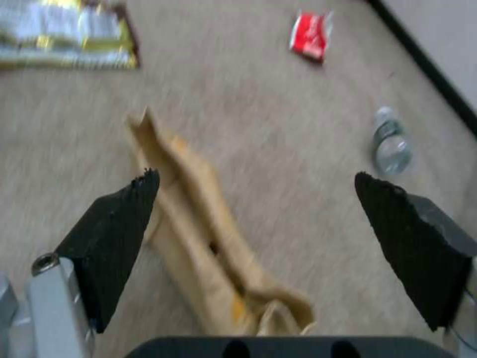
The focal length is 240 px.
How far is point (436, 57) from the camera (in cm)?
101.4
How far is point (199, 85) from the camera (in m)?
0.34
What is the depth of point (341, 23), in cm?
77.3
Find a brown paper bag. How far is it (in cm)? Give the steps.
Pixel: (208, 223)
Endpoints: (164, 264), (232, 215)
Apparent size = sqrt((232 - 164)^2 + (264 - 215)^2) = 84 px
Physical size: about 7.1 cm
Depth = focal length * physical size / apparent size = 240 * 7.1 / 84 = 20.3 cm
